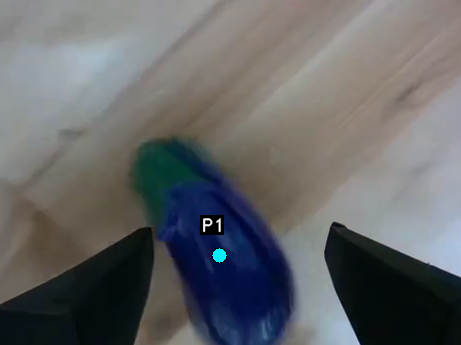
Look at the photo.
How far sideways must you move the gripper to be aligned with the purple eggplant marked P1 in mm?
7mm to the left

